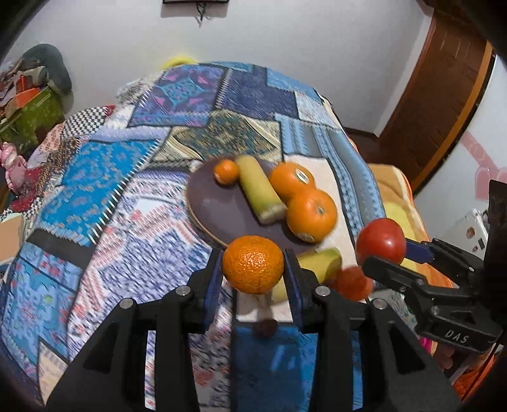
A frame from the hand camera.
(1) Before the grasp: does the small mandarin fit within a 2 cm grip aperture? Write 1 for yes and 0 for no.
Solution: 0
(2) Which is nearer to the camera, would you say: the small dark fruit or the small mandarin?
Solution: small dark fruit
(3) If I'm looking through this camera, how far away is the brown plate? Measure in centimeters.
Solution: 23.5
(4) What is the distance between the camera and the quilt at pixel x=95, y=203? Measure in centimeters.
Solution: 20.5
